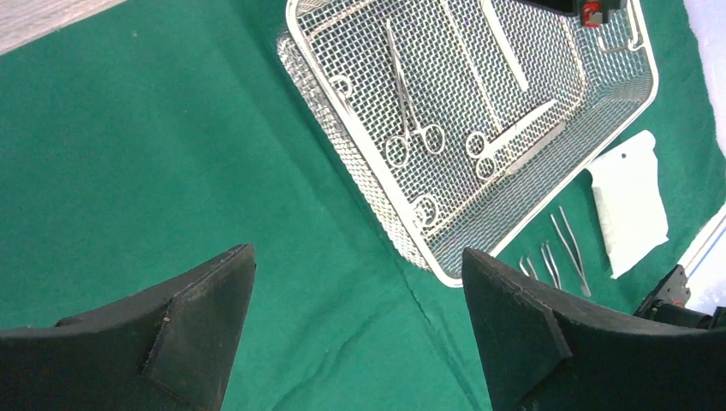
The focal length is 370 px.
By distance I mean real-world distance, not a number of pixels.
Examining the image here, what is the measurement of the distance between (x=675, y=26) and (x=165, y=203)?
0.694 m

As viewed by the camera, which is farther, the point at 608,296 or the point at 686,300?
the point at 686,300

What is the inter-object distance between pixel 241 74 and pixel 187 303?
229 mm

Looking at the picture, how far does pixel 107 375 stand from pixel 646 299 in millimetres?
676

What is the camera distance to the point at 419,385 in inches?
14.71

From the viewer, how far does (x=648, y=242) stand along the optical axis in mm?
473

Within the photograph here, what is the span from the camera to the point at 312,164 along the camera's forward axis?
0.308 meters

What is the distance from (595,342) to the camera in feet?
0.208

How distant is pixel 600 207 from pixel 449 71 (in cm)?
27.7

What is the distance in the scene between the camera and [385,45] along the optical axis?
0.323 m

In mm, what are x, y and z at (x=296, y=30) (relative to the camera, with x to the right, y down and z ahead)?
(-41, -109, 226)

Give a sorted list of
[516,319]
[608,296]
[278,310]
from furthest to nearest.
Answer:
[608,296] > [278,310] > [516,319]

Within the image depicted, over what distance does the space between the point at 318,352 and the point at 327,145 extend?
179mm

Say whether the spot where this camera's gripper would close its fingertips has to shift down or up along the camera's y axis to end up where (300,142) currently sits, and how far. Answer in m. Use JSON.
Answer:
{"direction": "up", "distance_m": 0.071}

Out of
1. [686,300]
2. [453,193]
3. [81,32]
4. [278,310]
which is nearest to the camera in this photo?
[81,32]

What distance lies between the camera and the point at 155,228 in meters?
0.261

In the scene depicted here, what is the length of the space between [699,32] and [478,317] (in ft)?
2.304

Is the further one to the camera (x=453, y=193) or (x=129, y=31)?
(x=453, y=193)

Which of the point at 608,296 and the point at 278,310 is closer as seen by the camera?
the point at 278,310

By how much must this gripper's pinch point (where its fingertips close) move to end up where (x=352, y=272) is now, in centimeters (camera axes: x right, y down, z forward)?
(-0.7, 4.0, 18.2)

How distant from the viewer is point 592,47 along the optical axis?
0.427 meters

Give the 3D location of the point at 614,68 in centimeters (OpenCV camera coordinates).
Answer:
(29.1, -16.1, 42.3)

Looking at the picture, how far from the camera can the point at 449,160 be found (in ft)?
1.194

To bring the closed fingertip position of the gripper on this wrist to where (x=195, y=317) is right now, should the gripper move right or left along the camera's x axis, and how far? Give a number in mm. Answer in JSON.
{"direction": "left", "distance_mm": 41}

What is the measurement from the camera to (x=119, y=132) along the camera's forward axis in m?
0.247

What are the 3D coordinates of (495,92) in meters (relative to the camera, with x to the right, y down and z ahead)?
(0.138, -0.119, 0.382)

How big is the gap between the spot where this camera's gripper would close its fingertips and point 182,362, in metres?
0.075
